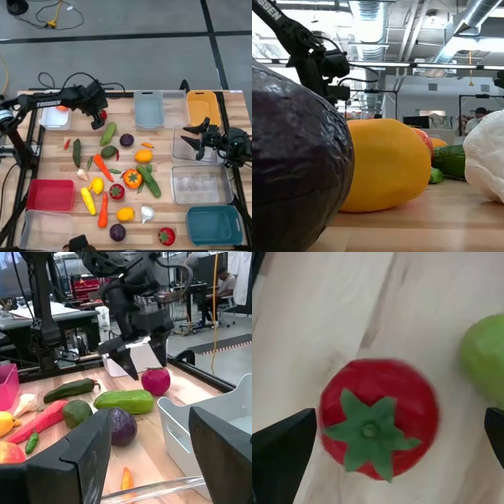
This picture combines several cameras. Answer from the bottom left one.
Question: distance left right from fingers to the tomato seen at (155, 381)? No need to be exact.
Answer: right by 2 inches

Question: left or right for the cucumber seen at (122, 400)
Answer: left

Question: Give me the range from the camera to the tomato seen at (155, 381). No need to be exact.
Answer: approximately 20 inches

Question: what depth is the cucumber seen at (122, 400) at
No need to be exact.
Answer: approximately 17 inches

